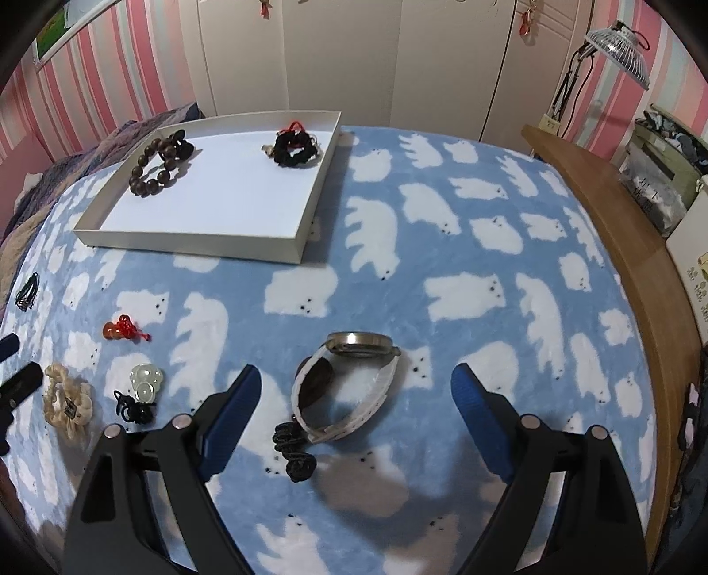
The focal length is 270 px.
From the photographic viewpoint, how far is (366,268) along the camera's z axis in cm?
23.3

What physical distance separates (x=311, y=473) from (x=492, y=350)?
16.2 cm

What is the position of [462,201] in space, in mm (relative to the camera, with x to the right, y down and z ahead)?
(122, -101, 279)

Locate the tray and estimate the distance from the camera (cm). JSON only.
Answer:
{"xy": [195, 243], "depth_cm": 21.4}

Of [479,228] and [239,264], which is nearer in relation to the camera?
[239,264]

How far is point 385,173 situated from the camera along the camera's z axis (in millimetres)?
299

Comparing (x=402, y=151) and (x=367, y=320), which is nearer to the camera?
(x=367, y=320)

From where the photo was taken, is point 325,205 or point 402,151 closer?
point 325,205

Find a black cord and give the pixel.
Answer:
(294, 451)

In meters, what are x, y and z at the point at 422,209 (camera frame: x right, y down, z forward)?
(0.071, -0.084, 0.270)

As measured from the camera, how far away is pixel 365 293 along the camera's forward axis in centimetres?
22.1

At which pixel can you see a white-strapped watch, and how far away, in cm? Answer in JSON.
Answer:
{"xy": [350, 385], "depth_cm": 18.3}

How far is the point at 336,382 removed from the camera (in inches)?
7.26

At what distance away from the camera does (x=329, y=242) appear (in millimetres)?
246

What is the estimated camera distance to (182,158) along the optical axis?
1.019 feet

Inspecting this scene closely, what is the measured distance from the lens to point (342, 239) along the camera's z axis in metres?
0.248

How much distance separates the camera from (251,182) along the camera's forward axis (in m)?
0.285

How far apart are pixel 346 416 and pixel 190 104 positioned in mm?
1665

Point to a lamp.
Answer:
(615, 53)

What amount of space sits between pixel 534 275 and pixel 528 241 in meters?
0.046

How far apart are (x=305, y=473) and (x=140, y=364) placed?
6.58 inches
